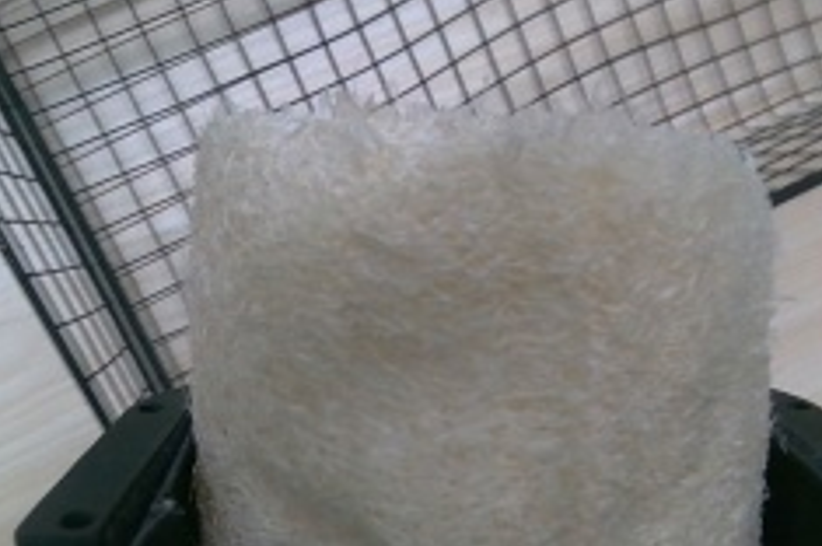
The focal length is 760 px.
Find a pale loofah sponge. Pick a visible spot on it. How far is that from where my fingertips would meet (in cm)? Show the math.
Where the fingertips would meet: at (456, 435), depth ≈ 11.4 cm
Pale loofah sponge: at (480, 285), depth ≈ 6.5 cm
Forward = object depth − fingertip depth = 6.5 − 11.4 = -4.9 cm
Right of the fingertips ≈ -0.2 cm
Down from the fingertips ≈ -1.6 cm
Distance = √(forward² + right² + down²) = √((-4.9)² + (-0.2)² + (-1.6)²) = 5.2 cm
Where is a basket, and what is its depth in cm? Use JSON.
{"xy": [68, 64], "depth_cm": 23.0}
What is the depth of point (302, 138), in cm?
6.6
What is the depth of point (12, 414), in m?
0.246
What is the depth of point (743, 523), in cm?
7.8
